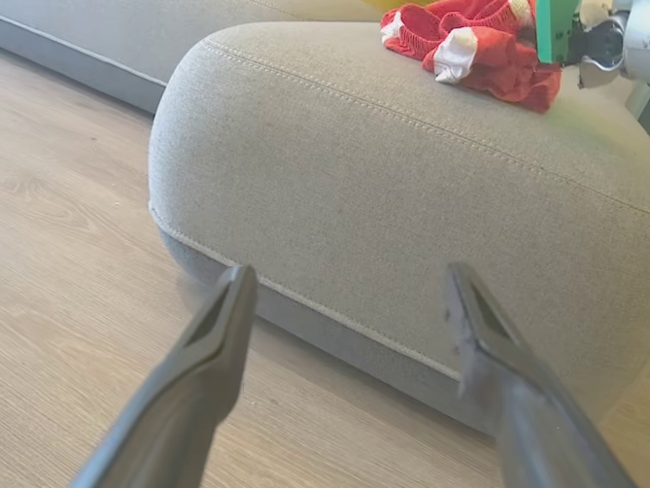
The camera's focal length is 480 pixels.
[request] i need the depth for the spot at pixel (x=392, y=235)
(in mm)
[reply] Approximately 444 mm.
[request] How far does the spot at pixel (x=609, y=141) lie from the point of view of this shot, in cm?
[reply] Approximately 42.6 cm.
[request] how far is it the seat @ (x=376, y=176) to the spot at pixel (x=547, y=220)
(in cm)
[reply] Approximately 15.3 cm.
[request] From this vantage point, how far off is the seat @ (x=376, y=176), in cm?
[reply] Approximately 43.4 cm.
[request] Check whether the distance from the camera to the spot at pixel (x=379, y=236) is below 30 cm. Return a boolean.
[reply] False
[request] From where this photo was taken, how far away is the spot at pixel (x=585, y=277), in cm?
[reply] Approximately 38.6 cm.
